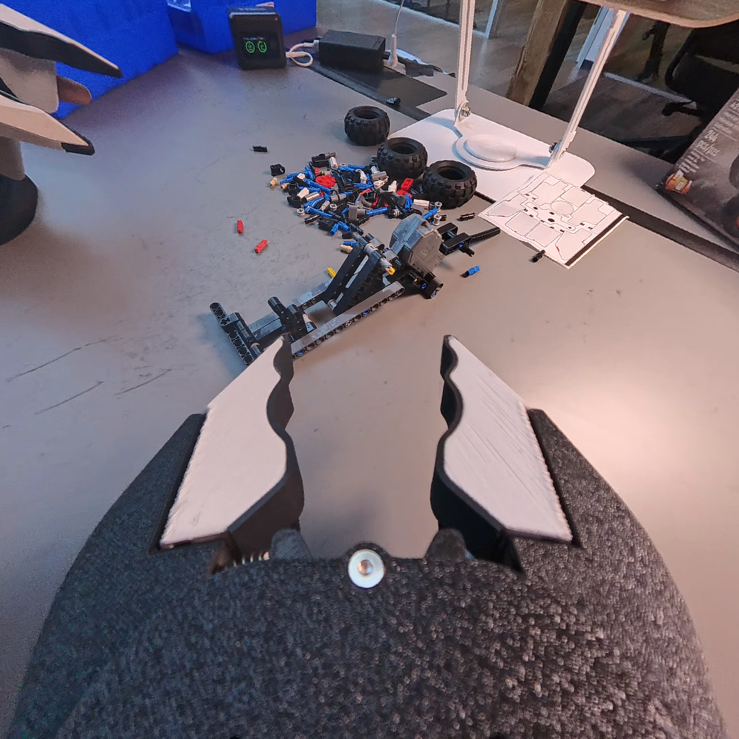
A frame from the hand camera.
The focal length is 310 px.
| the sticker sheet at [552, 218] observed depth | 321 millimeters |
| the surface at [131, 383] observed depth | 205 millimeters |
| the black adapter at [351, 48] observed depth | 502 millimeters |
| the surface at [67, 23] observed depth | 356 millimeters |
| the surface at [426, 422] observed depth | 202 millimeters |
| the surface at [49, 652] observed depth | 45 millimeters |
